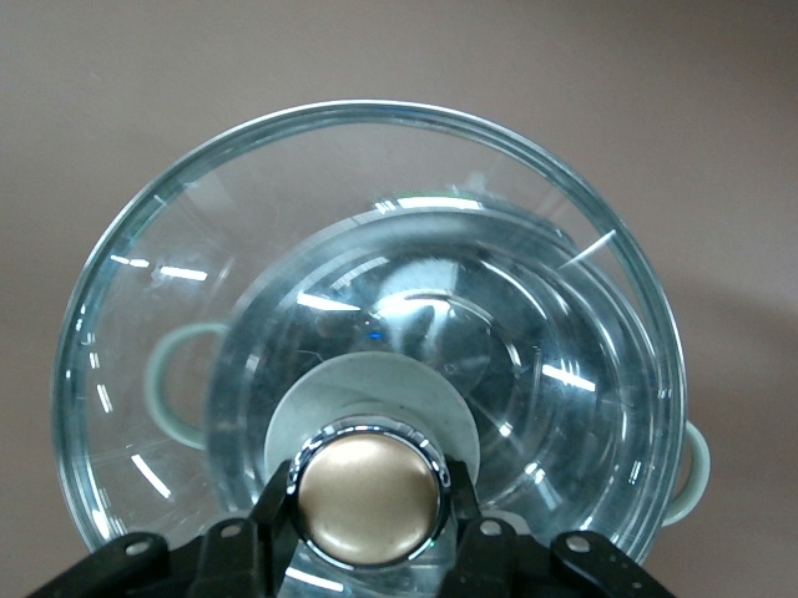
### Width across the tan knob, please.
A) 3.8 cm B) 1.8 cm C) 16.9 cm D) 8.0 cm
A)

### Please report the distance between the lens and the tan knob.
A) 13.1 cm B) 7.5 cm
A)

